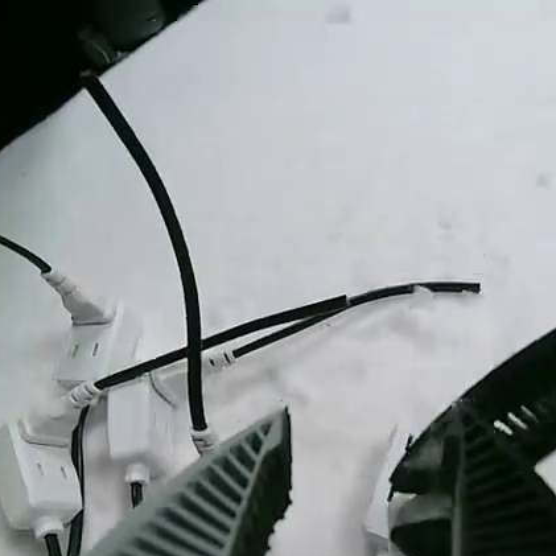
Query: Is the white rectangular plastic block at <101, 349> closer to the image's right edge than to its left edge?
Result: no
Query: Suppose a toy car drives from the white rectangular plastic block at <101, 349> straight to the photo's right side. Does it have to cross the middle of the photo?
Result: yes
